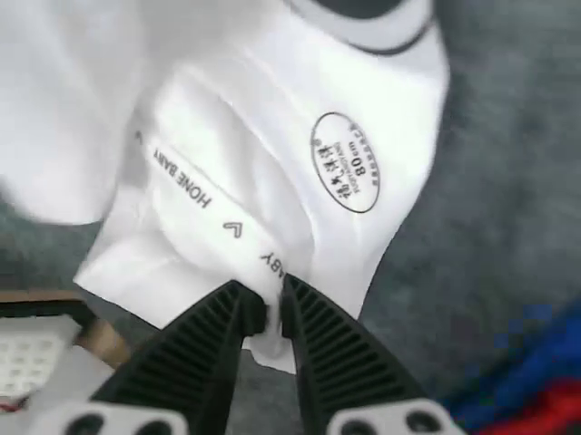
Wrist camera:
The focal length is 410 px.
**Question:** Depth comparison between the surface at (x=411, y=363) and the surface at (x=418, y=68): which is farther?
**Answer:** The surface at (x=411, y=363) is the more distant one.

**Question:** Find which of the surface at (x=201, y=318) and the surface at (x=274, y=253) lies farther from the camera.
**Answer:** The surface at (x=274, y=253) lies farther out.

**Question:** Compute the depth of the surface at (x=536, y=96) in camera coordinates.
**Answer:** I'd say 174 millimeters.

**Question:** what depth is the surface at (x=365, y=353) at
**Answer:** 94 millimeters from the camera.

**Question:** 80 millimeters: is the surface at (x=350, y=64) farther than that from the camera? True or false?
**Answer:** true

